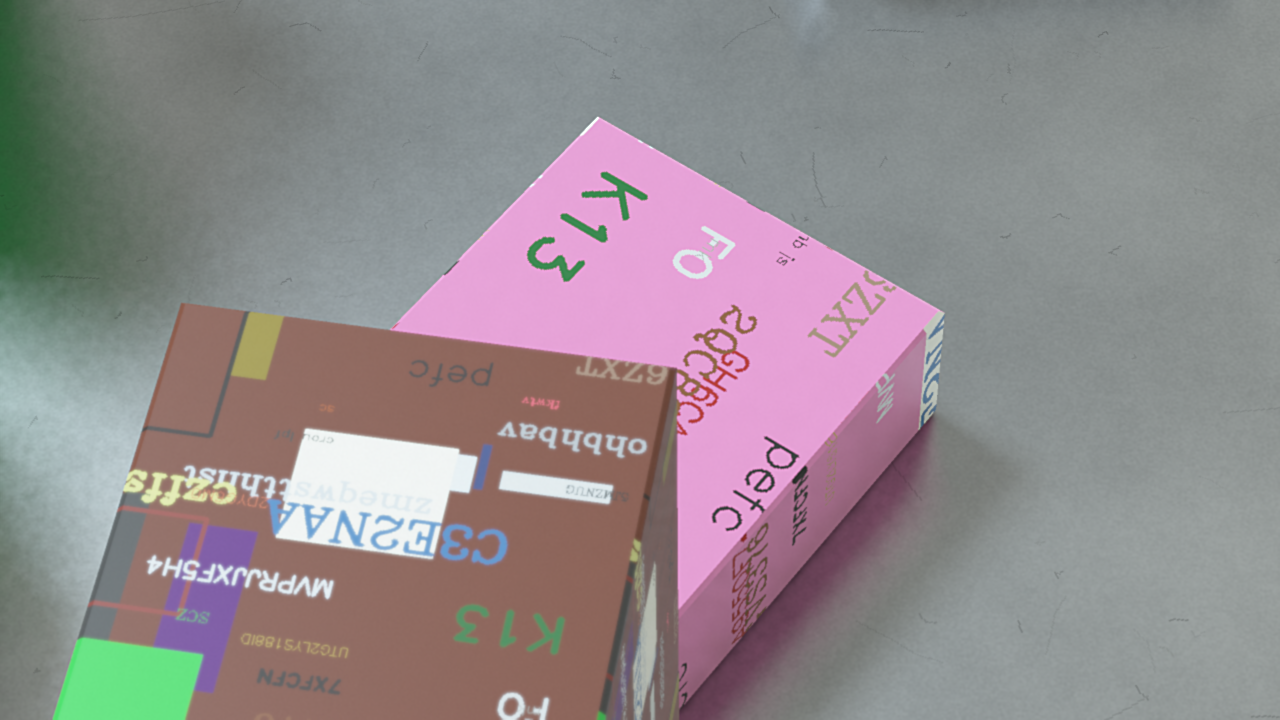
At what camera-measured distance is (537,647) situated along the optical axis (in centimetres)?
43.9

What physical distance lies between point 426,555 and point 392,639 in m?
0.013

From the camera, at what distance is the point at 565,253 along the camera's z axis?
2.107ft

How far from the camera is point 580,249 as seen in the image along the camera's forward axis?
64.3 cm

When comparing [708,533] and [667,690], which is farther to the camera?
[708,533]

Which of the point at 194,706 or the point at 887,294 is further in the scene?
the point at 887,294

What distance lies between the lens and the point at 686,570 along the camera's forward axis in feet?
1.977

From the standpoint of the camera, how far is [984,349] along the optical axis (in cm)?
66.6

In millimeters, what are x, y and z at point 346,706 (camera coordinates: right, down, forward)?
(-35, 41, 435)

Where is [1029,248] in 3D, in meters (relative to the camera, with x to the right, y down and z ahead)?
(0.072, -0.021, 0.680)

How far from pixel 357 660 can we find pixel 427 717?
1.2 cm

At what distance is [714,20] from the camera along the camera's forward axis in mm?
714

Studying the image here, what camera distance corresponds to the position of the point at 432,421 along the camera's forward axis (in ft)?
1.506

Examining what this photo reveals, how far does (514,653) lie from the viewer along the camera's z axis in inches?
17.27

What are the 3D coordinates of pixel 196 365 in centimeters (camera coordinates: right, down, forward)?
(-5.6, 0.1, 46.5)

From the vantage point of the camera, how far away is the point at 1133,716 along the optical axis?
620mm

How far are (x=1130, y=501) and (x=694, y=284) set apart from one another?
0.282 feet

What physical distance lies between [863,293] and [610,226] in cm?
4.6

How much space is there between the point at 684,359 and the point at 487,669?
0.196 metres

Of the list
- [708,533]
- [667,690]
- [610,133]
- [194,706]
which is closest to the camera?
[194,706]

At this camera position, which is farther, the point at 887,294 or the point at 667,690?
the point at 887,294

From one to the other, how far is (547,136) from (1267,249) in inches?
5.37

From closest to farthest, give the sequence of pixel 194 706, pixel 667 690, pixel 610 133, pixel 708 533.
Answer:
pixel 194 706
pixel 667 690
pixel 708 533
pixel 610 133
